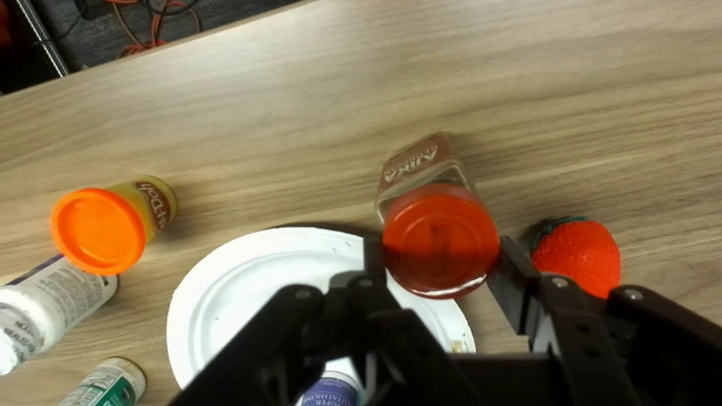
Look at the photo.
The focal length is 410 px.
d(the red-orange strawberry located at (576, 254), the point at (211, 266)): 22 centimetres.
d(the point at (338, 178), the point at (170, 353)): 18 centimetres.
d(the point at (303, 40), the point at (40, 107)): 18 centimetres.
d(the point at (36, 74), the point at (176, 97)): 138 centimetres.
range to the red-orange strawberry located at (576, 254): 22 centimetres.
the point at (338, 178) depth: 26 centimetres.
